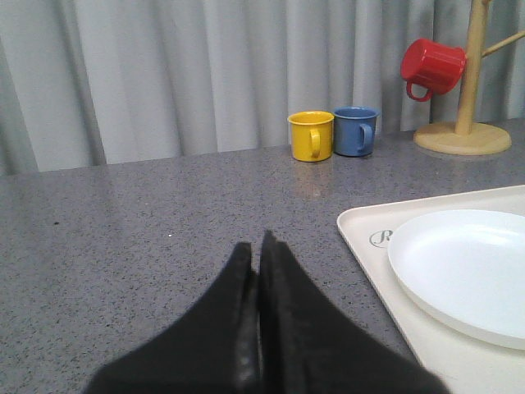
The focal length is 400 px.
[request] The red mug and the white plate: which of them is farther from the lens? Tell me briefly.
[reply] I think the red mug.
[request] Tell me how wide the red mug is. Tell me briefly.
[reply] 9.4 centimeters or so.
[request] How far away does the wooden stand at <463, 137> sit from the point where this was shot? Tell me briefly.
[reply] It's 69.4 centimeters away.
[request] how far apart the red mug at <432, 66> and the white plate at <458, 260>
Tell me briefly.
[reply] Just about 34.0 centimeters.
